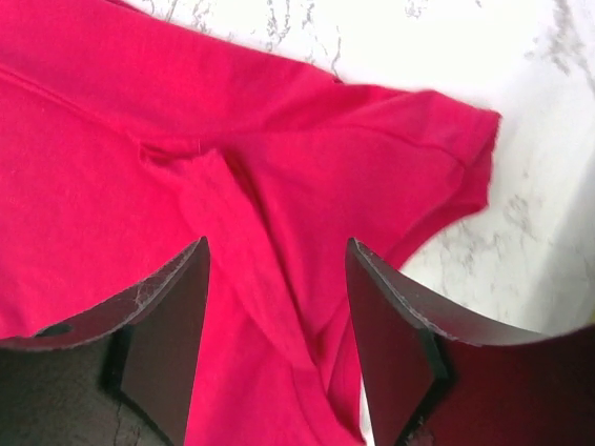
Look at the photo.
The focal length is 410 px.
fingertips to the cloth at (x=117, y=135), forward component along the gripper's pointing direction only? Use mm. Reply in plain English.
Answer:
Measured along the approach axis, the fingertips are short of the cloth by 131 mm.
to reach the cloth do the jaws go right?
Answer:
no
